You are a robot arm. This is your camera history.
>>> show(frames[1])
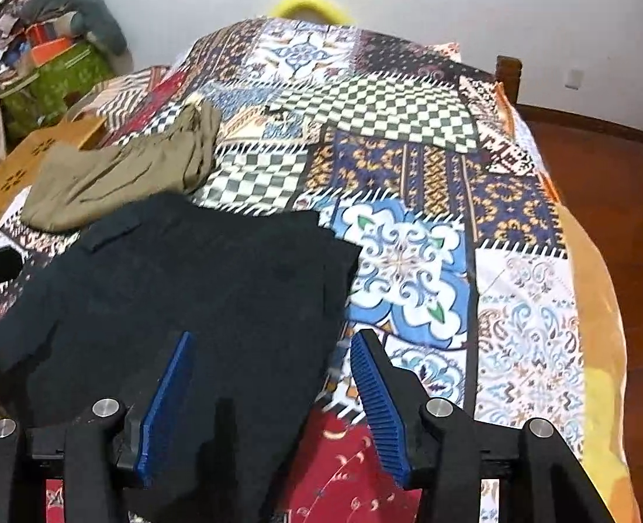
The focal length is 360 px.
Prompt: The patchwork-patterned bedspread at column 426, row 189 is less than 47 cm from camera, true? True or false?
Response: True.

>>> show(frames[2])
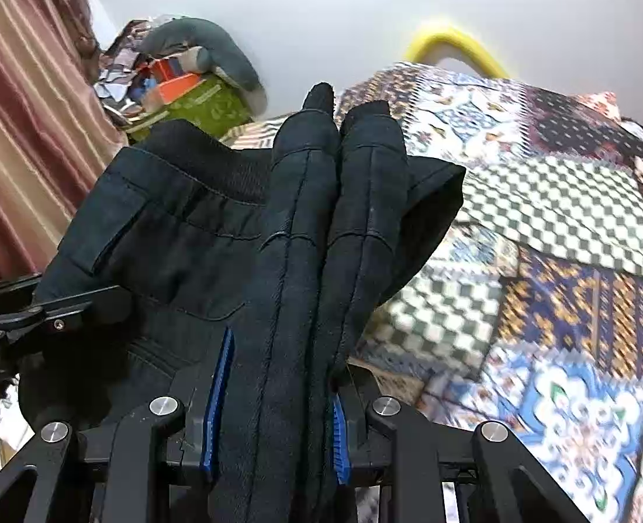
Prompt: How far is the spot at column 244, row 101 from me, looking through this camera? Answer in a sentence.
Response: In camera coordinates, the spot at column 244, row 101 has a depth of 170.4 cm.

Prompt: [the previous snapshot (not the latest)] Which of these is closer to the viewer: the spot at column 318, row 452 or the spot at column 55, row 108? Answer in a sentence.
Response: Of the spot at column 318, row 452 and the spot at column 55, row 108, the camera is closer to the spot at column 318, row 452.

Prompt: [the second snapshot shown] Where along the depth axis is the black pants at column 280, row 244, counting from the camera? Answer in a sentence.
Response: Along the camera's viewing axis, the black pants at column 280, row 244 is 9.7 cm out.

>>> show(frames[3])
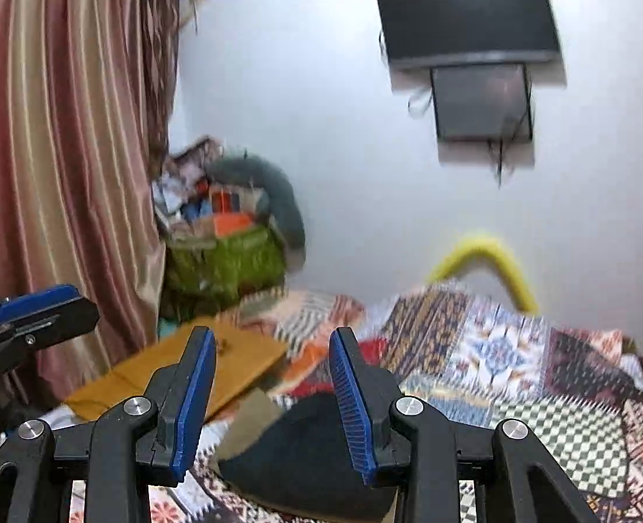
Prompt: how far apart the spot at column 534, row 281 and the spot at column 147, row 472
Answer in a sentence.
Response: The direct distance between the spot at column 534, row 281 and the spot at column 147, row 472 works out to 163.2 cm.

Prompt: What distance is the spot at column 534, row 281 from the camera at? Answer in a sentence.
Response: The z-distance from the camera to the spot at column 534, row 281 is 137.5 cm.

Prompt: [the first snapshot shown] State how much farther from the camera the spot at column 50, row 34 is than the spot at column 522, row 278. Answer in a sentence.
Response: With the spot at column 522, row 278 set to zero depth, the spot at column 50, row 34 sits at 78.8 cm.

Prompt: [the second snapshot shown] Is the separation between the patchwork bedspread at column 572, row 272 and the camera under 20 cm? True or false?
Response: False.

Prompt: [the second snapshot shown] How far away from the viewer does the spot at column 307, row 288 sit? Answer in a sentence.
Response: Looking through the camera, the spot at column 307, row 288 is about 9.2 cm away.

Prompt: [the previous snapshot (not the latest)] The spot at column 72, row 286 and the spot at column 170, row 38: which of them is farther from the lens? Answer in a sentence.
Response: From the camera's viewpoint, the farther of the spot at column 72, row 286 and the spot at column 170, row 38 is the spot at column 170, row 38.

